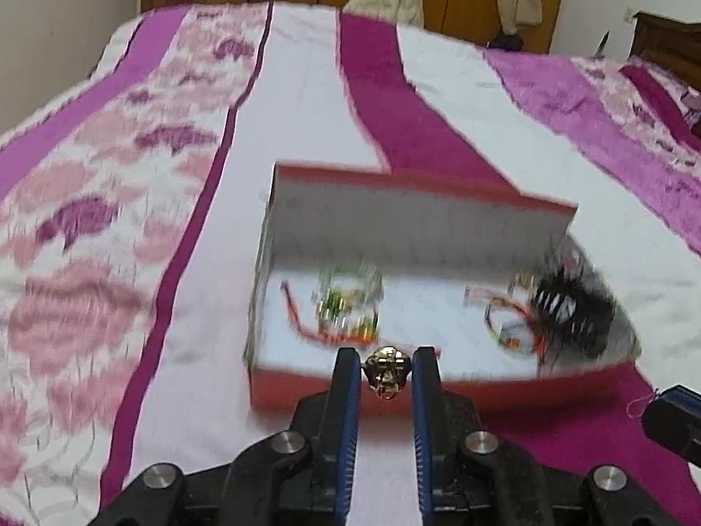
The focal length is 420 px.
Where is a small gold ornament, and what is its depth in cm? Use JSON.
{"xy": [387, 374], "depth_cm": 12.2}
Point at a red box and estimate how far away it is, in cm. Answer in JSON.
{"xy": [515, 394], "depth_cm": 24.0}
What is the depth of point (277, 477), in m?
0.071
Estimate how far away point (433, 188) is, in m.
0.329
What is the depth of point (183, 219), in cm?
35.3
